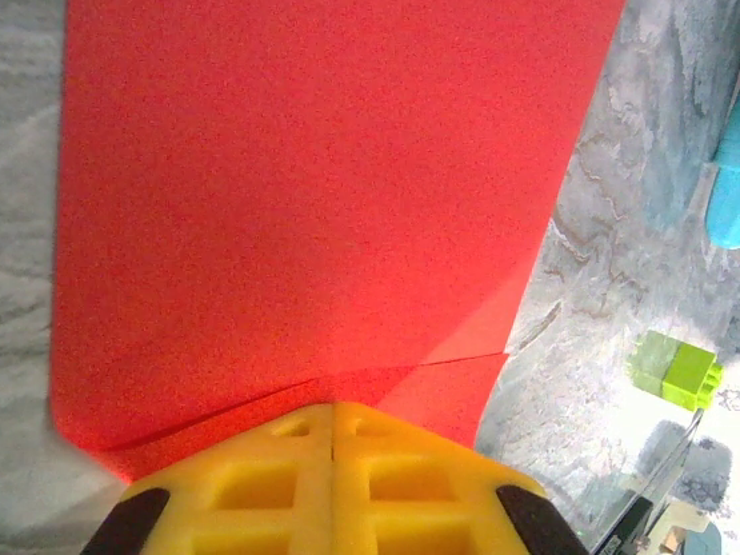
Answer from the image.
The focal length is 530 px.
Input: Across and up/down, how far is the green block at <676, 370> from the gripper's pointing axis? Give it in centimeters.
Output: 22 centimeters to the right; 15 centimeters down
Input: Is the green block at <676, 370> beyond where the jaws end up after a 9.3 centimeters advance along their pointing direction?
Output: yes
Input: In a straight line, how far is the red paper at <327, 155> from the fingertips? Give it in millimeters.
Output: 50 millimeters
